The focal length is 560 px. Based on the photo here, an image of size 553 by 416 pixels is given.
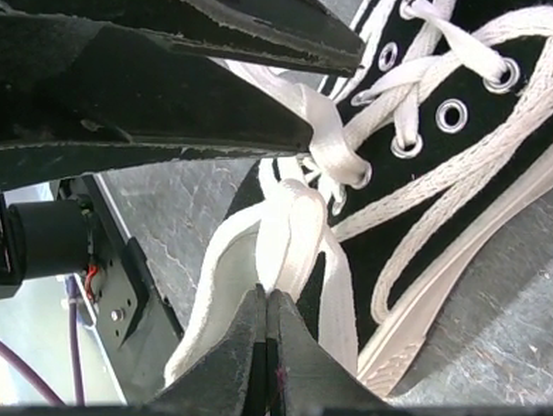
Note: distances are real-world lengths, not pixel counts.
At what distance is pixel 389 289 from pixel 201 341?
78 mm

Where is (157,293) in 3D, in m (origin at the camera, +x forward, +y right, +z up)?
(0.400, -0.086, -0.062)

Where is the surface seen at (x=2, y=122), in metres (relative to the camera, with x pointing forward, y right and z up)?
(0.106, -0.053, 0.016)

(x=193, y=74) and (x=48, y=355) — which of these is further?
(x=48, y=355)

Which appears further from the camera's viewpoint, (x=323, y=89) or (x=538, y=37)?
(x=323, y=89)

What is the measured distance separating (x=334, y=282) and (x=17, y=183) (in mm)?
82

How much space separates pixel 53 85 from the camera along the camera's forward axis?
0.118 m

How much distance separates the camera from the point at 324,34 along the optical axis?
0.401 ft

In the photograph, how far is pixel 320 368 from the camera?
0.296 feet

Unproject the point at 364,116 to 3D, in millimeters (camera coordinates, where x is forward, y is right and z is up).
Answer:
(155, 25, 25)

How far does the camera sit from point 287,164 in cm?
17.3

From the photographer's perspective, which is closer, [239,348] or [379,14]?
[239,348]

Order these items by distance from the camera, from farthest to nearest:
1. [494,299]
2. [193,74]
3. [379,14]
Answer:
[494,299] → [379,14] → [193,74]

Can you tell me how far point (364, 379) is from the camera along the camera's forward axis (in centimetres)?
20.2

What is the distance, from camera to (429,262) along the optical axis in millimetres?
162

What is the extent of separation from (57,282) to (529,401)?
1.653 ft

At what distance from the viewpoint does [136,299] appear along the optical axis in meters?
0.406

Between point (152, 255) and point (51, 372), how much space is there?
12.55 inches

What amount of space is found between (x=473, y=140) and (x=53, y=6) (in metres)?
0.100

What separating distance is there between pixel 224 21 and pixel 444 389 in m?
0.169

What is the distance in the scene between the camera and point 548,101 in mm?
129

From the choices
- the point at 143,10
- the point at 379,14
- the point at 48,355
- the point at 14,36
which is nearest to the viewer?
the point at 143,10

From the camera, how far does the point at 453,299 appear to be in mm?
207
